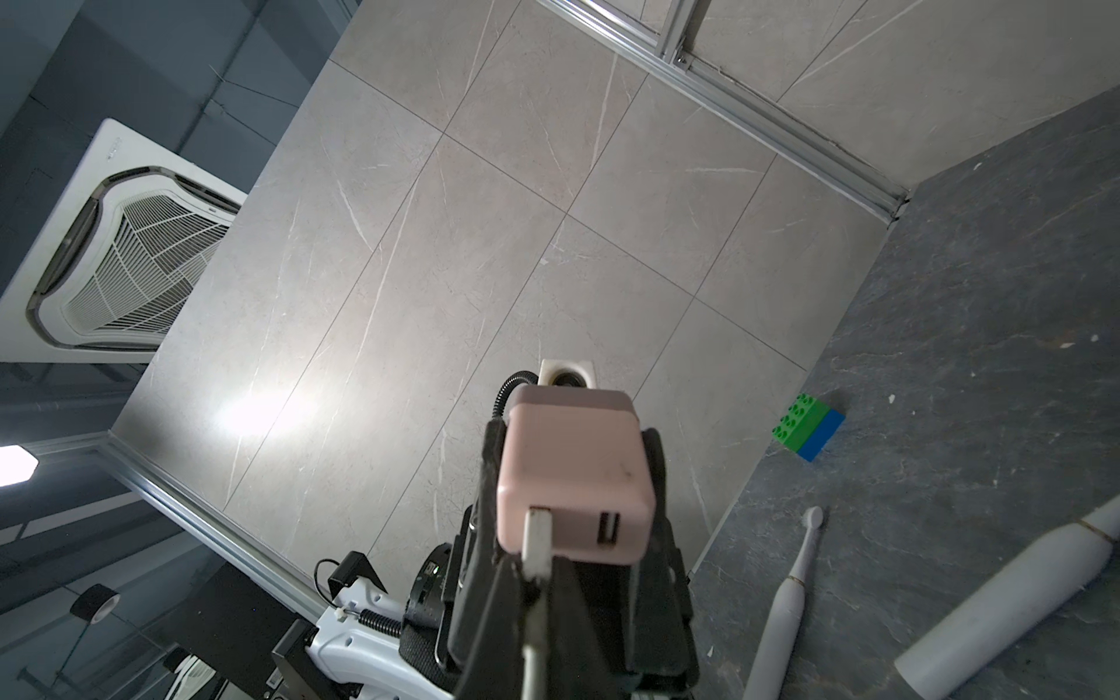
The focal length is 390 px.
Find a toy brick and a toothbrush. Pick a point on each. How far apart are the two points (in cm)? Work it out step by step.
Toy brick: pixel (809, 427), depth ~ 46.3 cm
Toothbrush: pixel (788, 605), depth ~ 37.3 cm
Gap across the image ~ 16.3 cm
Depth gap = 46.3 - 37.3 = 9.0 cm
Total distance = sqrt(gap across the image**2 + depth gap**2) = sqrt(16.3**2 + 9.0**2) = 18.6 cm
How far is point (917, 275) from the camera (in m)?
0.473
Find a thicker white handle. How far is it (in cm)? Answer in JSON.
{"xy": [998, 599], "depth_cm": 23.7}
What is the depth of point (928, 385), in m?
0.382
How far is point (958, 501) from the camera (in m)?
0.305
